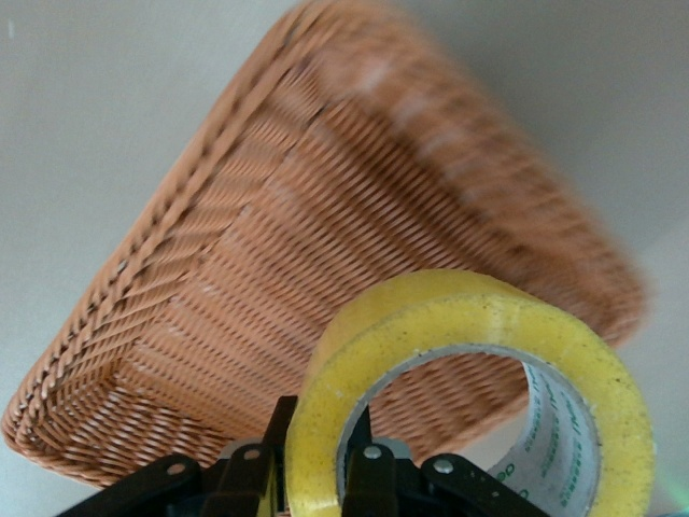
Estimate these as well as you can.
Could you estimate how far pixel x=290, y=464 is from the camera in cm? Reply in plain English.
Answer:
From the lens, pixel x=290, y=464 is about 12.2 centimeters away.
I need to know: is pixel x=478, y=408 nearer the camera than pixel x=600, y=493 is? (yes/no)
Answer:
no
So how far away from us is the tape at x=474, y=399 in this picture in cm? Reply in plain English.
Answer:
The tape at x=474, y=399 sits 27.9 centimeters from the camera.
Is pixel x=346, y=395 or pixel x=576, y=226 the nearer one? Reply in plain English.
Answer:
Comparing pixel x=346, y=395 with pixel x=576, y=226, the nearer to the camera is pixel x=346, y=395.
